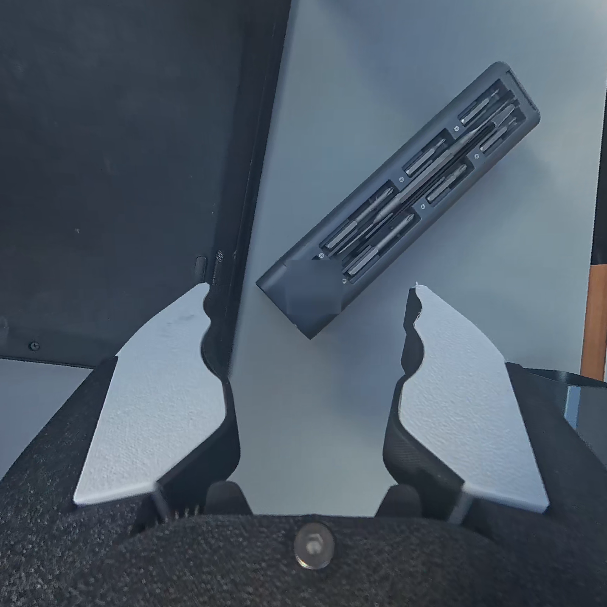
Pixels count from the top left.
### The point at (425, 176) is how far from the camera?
6.6 inches

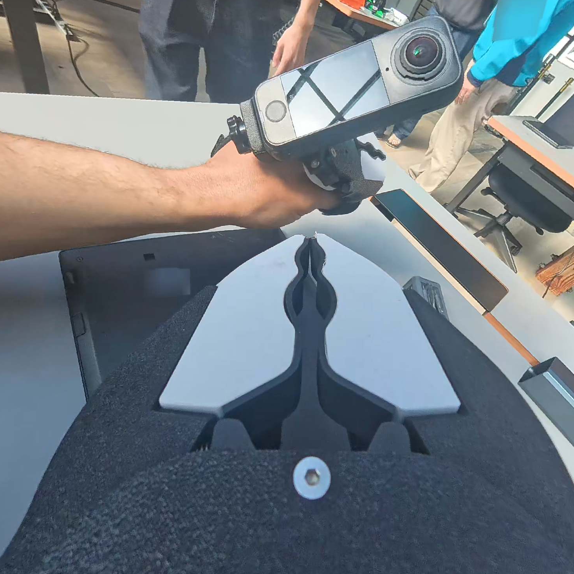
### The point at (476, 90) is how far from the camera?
57.8 inches

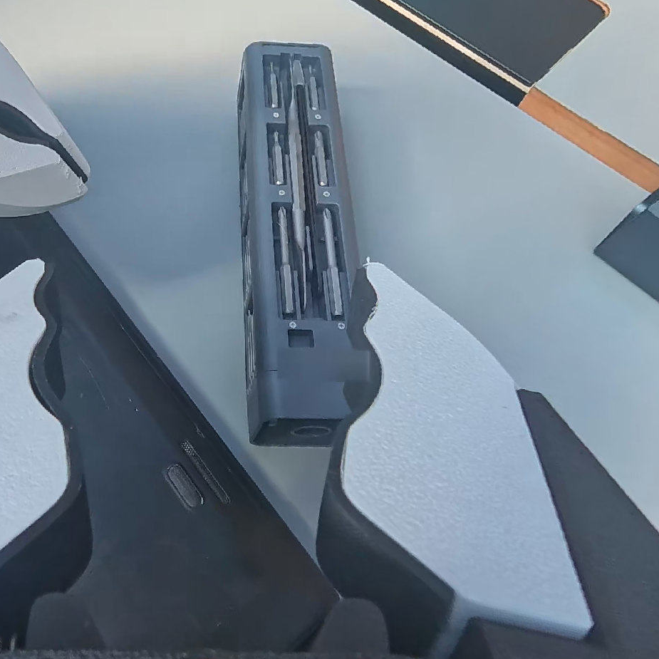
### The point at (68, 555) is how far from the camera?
2.7 inches

